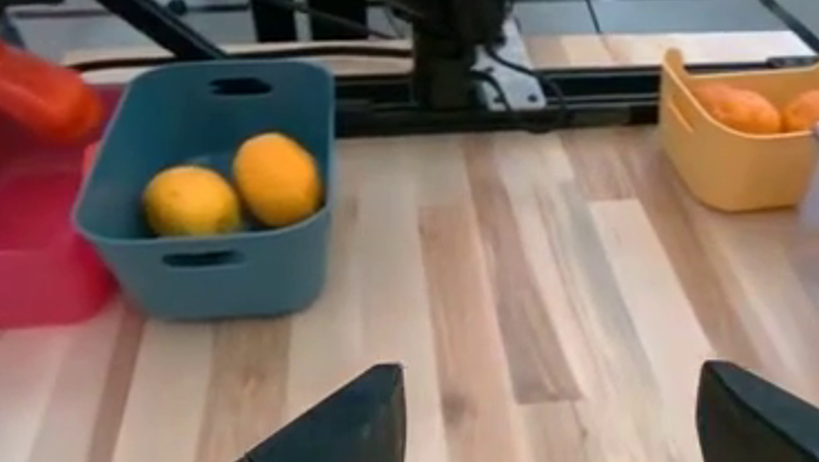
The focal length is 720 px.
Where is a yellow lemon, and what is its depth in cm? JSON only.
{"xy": [189, 196], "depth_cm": 46.4}
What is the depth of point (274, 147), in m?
0.499
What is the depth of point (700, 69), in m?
0.699
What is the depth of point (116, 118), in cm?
48.2
